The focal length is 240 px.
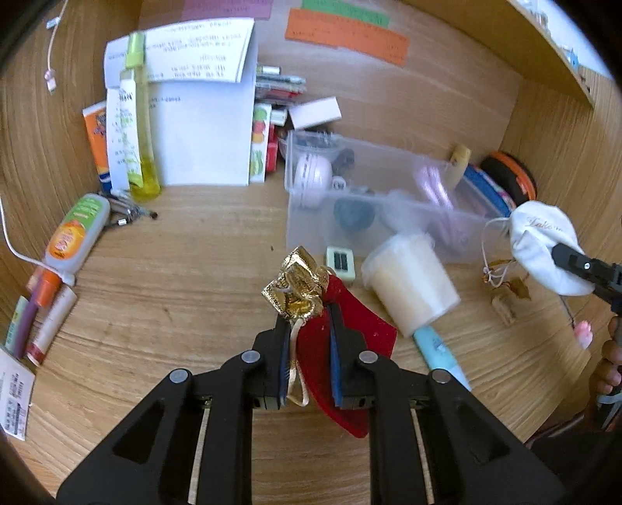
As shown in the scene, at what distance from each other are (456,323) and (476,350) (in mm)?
36

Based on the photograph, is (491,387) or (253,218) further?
(253,218)

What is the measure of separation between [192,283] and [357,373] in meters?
0.160

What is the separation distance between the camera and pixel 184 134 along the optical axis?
0.246 meters

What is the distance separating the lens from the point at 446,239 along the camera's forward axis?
0.225 meters

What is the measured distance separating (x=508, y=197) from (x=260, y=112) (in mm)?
456

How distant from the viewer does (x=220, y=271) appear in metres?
0.198

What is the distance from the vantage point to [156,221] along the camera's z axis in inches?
9.04

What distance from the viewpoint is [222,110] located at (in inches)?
9.24

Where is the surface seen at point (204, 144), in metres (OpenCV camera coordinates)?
(-0.135, -0.136, 0.261)

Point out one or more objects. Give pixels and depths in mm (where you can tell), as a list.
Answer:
- table (175, 272): 187 mm
- clear bin (373, 194)
- red velvet pouch (368, 328)

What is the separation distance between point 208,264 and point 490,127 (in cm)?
61.5

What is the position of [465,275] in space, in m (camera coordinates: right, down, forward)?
(0.190, 0.029, 0.249)

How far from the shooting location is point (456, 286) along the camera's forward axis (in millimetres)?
232

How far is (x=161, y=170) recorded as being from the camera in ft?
0.880

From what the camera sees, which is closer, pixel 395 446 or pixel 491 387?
pixel 395 446

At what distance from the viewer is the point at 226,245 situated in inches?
8.75

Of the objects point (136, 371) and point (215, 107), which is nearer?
point (136, 371)
